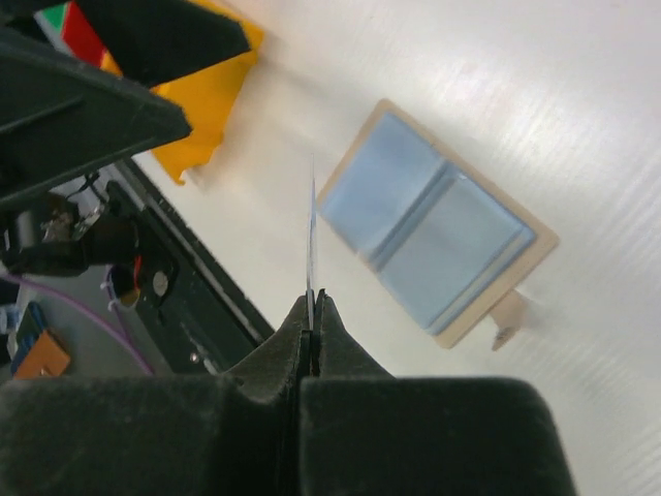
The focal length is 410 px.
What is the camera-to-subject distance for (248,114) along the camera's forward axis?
39.2 cm

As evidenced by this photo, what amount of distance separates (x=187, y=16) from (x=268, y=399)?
222 millimetres

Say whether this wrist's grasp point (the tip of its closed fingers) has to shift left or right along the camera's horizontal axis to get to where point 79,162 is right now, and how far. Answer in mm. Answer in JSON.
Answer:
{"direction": "left", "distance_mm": 92}

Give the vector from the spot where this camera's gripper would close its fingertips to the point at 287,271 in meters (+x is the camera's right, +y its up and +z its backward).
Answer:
(-0.035, 0.001, -0.218)

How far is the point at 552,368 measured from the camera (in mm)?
239

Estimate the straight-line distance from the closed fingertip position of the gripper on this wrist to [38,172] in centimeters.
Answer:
11.9

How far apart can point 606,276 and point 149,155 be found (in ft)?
1.622

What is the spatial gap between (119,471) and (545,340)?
10.14 inches

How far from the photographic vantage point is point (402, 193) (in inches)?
11.40

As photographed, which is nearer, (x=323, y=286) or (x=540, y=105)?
(x=540, y=105)

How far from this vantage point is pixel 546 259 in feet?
0.784

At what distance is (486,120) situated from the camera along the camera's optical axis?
25.7cm

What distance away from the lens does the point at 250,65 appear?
38.6cm

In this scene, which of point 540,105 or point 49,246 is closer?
point 540,105

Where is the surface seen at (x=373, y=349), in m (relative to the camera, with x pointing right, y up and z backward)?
(0.031, -0.077, -0.315)

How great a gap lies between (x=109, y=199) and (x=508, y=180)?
0.518 m

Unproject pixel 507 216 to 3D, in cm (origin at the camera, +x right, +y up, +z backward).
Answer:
(10.8, 2.1, -25.1)

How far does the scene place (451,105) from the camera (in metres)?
0.271

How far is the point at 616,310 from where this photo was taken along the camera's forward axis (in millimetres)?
219

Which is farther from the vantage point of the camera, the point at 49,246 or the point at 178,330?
the point at 178,330

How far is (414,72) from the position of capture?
11.27 inches

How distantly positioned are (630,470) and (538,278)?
112mm

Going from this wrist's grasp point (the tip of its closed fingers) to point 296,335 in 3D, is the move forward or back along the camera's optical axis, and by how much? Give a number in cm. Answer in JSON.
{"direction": "back", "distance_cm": 4.6}

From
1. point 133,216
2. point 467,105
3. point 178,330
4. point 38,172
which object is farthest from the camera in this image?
point 133,216

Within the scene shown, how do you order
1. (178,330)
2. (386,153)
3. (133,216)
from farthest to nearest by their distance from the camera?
1. (133,216)
2. (178,330)
3. (386,153)

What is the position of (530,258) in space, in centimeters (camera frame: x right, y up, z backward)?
(11.9, -0.5, -24.4)

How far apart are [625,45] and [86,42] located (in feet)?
1.782
